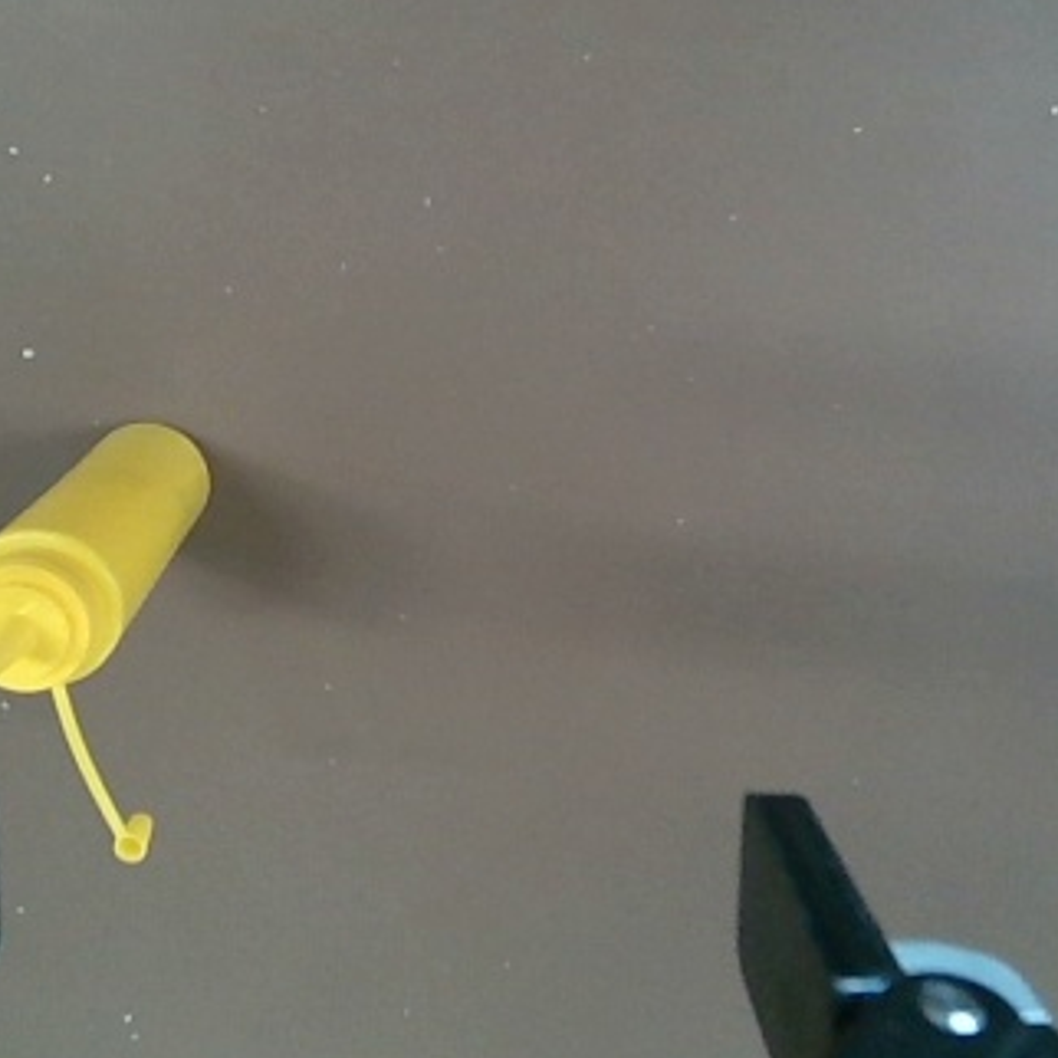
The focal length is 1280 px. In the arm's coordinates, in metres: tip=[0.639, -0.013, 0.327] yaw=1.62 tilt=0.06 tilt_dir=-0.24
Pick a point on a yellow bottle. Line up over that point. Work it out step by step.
Yellow bottle: at (80, 566)
Spot straight below the gripper: (443, 363)
Gap right in the picture ≈ -0.101 m
Gap up in the picture ≈ -0.033 m
Picture right, in the arm's axes = (cos(yaw), sin(yaw)) = (cos(1.62), sin(1.62)) = (-0.049, 0.999)
Picture up, in the arm's axes = (-sin(yaw), cos(yaw)) = (-0.999, -0.049)
Move = gap right × picture right + gap up × picture up = -0.101 × (-0.049, 0.999) + (-0.033) × (-0.999, -0.049) = (0.038, -0.099) m
New position = tip + move = (0.639, -0.013) + (0.038, -0.099) = (0.677, -0.112) m
Distance to move = √(0.038² + (-0.099)²) = 0.106 m
Lined up to begin with (within 0.02 m)? 0.106 ≥ 0.02, so no
